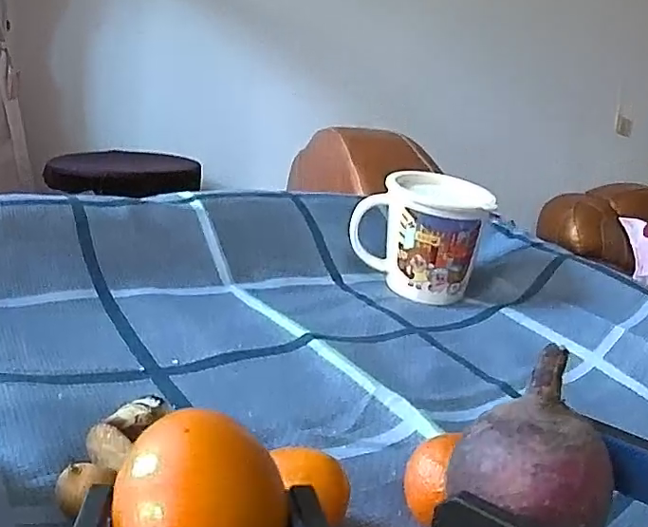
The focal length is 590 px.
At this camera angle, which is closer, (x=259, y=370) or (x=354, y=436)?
(x=354, y=436)

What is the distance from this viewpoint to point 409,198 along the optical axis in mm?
477

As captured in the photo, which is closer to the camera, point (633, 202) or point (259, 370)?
point (259, 370)

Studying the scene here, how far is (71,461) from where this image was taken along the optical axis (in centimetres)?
21.9

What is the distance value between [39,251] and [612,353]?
1.454 feet

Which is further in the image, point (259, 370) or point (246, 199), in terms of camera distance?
point (246, 199)

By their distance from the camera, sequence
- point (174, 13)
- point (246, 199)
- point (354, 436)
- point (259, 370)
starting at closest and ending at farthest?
point (354, 436) < point (259, 370) < point (246, 199) < point (174, 13)

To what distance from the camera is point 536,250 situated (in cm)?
54.7

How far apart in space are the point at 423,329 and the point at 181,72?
2288mm

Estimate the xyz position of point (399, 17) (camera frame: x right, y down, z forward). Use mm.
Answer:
(377, -1091, 2434)

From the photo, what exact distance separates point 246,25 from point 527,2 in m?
1.310

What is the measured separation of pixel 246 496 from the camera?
9.6 cm

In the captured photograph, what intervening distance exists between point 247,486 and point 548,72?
285.2cm

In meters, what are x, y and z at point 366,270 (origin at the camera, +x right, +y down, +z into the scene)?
(0.040, 0.006, 0.542)

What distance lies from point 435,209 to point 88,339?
285mm

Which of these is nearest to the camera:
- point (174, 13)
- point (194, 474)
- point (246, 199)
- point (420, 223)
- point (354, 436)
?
point (194, 474)

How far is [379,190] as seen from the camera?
1.419 m

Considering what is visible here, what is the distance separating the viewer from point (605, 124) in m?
2.635

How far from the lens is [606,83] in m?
2.573

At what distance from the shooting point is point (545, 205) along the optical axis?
2.677 metres

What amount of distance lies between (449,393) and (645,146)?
115.60 inches

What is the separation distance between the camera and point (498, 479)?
13.4 cm

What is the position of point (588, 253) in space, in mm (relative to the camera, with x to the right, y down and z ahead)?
(1155, -80, 2352)
